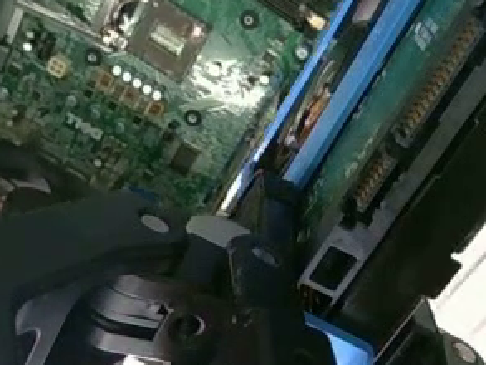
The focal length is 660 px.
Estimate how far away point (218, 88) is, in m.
0.432
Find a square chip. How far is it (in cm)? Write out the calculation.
Location: (170, 37)
Endpoints: (139, 21), (198, 55)
Size in pixels = √((198 − 139)² + (55 − 21)²) = 68 px
Actual size ≈ 4.2 cm
Distance from the camera = focal length × actual size / size in pixels = 660 × 4.2 / 68 = 40.8 cm
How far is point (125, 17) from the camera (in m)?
0.413
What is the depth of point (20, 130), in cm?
45.4
